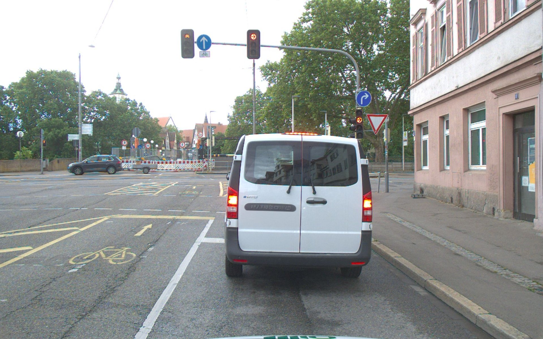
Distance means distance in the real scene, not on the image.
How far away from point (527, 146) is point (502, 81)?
1681mm

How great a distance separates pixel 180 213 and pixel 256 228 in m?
7.54

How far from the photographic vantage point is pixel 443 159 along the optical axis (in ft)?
53.2

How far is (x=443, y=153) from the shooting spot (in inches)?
638

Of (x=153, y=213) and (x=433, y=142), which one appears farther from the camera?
(x=433, y=142)

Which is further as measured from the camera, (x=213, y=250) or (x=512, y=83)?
(x=512, y=83)

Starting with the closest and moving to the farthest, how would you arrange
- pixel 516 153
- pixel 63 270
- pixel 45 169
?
pixel 63 270, pixel 516 153, pixel 45 169

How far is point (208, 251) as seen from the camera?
7886mm

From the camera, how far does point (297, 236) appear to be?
5.45 metres

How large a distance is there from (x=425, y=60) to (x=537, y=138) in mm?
8196

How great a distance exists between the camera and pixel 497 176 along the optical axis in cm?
1190

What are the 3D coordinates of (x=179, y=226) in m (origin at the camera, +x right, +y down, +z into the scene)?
(-2.22, 1.31, 10.49)

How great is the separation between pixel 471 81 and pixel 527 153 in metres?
2.94

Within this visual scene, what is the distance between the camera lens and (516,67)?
10.7 m

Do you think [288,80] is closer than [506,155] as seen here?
No

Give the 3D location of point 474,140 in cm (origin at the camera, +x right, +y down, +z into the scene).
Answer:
(607, -77, 1396)

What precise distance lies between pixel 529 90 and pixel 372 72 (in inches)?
1283

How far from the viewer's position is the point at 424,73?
17.5 metres

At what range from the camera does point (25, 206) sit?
14539 mm

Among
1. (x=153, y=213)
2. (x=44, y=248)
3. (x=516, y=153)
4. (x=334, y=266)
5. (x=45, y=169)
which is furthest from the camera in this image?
(x=45, y=169)

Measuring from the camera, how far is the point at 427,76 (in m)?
17.3

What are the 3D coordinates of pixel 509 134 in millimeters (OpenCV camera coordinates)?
(5834, -765, 11393)

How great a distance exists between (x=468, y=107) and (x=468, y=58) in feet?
4.52
